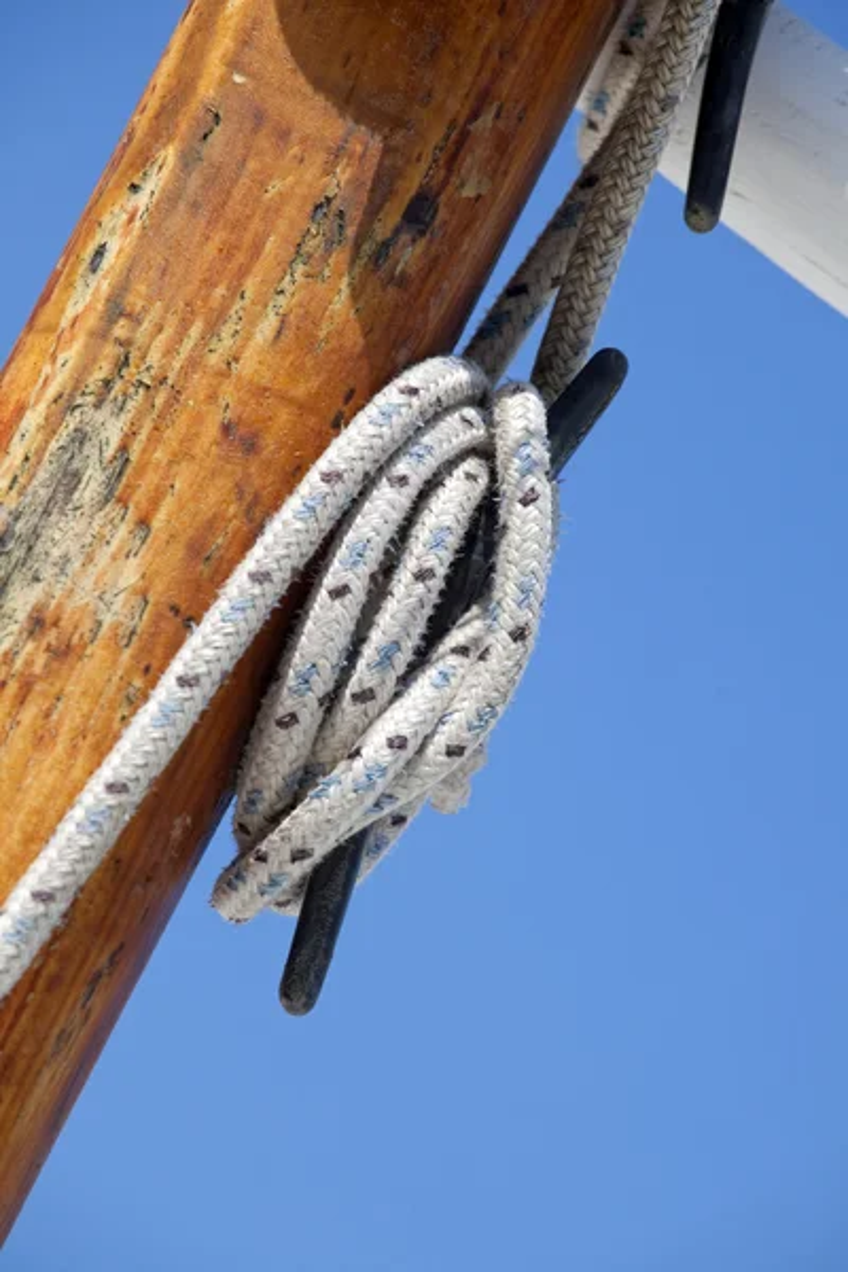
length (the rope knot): 13.0 centimetres
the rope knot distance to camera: 63.1 centimetres
